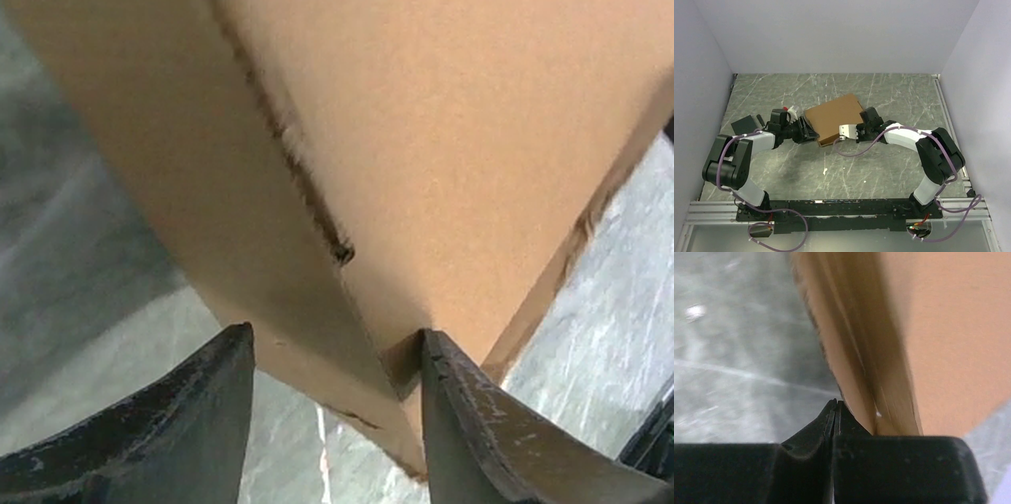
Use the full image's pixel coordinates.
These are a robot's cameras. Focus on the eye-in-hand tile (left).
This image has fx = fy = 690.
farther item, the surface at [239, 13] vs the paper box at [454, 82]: paper box at [454, 82]
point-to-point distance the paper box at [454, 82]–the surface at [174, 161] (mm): 56
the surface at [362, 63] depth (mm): 114
